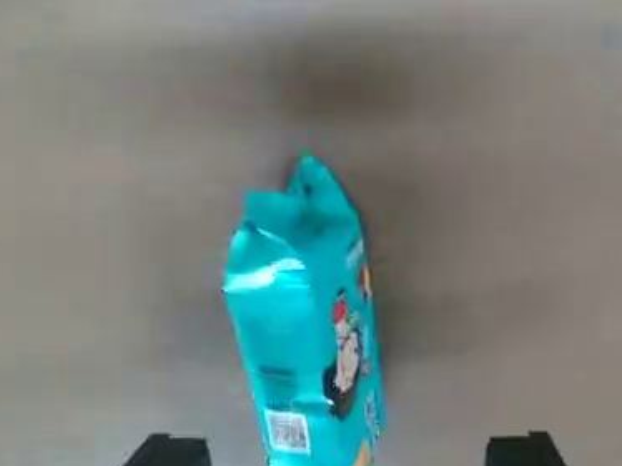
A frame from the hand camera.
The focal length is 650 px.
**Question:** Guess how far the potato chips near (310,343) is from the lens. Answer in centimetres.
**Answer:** Roughly 20.4 cm.

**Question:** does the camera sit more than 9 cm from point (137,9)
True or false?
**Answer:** true

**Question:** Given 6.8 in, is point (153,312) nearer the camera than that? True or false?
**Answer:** false

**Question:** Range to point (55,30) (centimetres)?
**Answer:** It's 22.1 cm away.

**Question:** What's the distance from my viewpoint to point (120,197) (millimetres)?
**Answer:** Looks like 240 mm.

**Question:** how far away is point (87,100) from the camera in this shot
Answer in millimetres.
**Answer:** Estimated at 228 mm.

